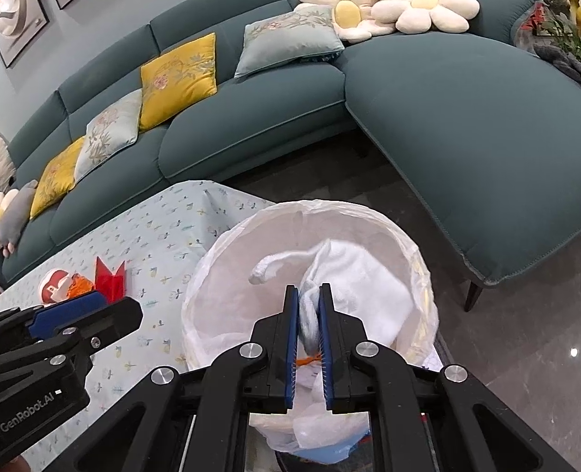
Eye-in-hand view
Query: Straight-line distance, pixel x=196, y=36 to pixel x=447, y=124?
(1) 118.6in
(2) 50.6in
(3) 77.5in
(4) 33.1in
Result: 2
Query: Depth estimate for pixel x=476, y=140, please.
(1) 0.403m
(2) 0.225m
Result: 1
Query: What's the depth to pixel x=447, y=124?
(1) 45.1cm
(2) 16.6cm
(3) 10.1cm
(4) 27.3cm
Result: 1
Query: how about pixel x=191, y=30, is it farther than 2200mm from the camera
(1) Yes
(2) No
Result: 2
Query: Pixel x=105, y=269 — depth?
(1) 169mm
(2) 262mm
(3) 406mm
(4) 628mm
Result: 3
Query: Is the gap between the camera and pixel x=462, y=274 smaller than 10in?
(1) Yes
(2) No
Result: 2
